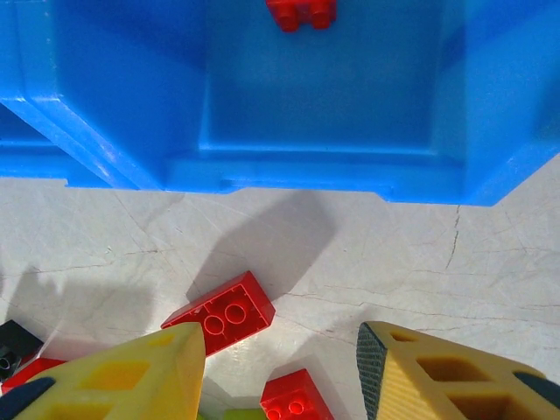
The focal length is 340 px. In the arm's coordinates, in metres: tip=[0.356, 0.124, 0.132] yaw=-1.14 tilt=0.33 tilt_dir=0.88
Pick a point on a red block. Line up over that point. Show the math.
Red block: pixel (229, 312)
Spot straight below the gripper: (309, 237)
Gap right in the image ≈ -0.047 m
Gap up in the image ≈ -0.043 m
Image right, in the arm's axes = (cos(yaw), sin(yaw)) = (cos(-1.14), sin(-1.14)) = (0.418, -0.909)
Image up, in the arm's axes = (-sin(yaw), cos(yaw)) = (0.909, 0.418)
Move = gap right * image right + gap up * image up = -0.047 * (0.418, -0.909) + (-0.043) * (0.909, 0.418) = (-0.059, 0.025) m
New position = tip + move = (0.356, 0.124) + (-0.059, 0.025) = (0.297, 0.149) m
Distance to move = sqrt((-0.059)^2 + 0.025^2) = 0.064 m
Lined up before the move (within 0.02 m)? 0.064 >= 0.02, so no
